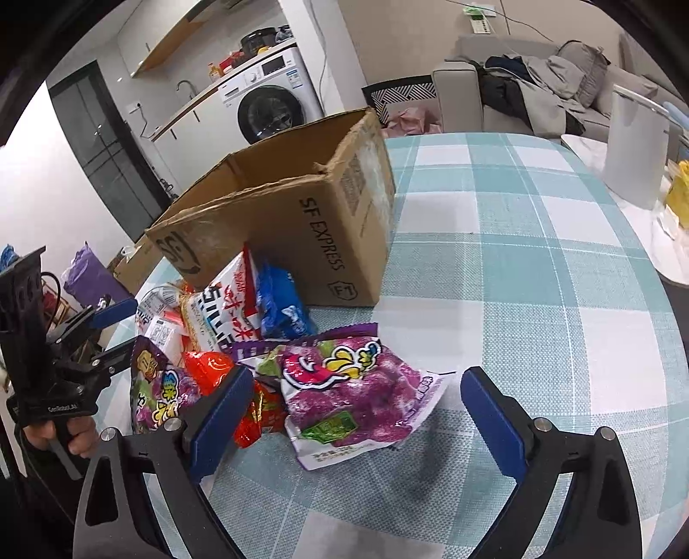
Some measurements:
**Say whether the surface at (480,419) sits closer to the lens than the surface at (560,312) does. Format: JSON**
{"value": true}

**Looking at this photo, what's the depth of the surface at (161,195)? Use m. Format: JSON**
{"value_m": 2.245}

**Which of the surface at (418,265) and the surface at (271,460) is at the front, depth-wise? Format: JSON**
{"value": "surface at (271,460)"}

**Depth reading at the surface at (508,223)? Use m. Format: JSON**
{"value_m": 0.233}

